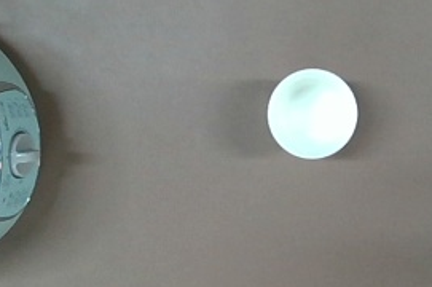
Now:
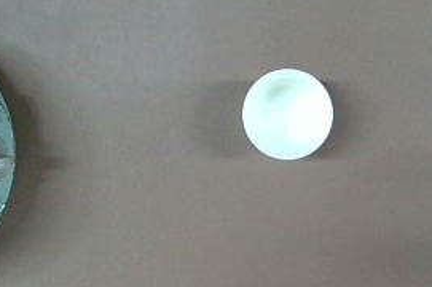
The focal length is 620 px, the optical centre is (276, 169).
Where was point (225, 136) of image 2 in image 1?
[249, 134]
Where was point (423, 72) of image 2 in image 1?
out of view
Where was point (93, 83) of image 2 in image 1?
[118, 80]
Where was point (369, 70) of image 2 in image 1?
[392, 72]
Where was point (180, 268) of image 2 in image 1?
[200, 265]
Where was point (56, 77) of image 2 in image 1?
[82, 73]
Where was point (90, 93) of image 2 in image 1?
[114, 89]
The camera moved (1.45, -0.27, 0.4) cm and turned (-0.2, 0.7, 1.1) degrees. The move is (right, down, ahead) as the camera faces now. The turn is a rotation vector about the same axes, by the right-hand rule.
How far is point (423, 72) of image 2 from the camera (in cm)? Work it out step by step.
Same point in image 1: out of view, so can't triangulate
Depth by eye ~ 60.5 cm
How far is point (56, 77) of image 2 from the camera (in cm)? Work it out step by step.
Same point in image 1: (82, 73)
Lens distortion: small
Without the rotation = (82, 73) rotated by (0.2, -0.7, -1.1) degrees = (72, 74)
Disparity in x = 72 - 56 = 16 px
Pixels from centre = 72 - 276 = -204 px
Depth = (focal length * move right - pixels from centre * move ahead) / disparity = (620 * 1.45 - (-204) * 0.4) / 16 = (899 - (-81.6)) / 16 = 980.6 / 16 = 61.3 cm
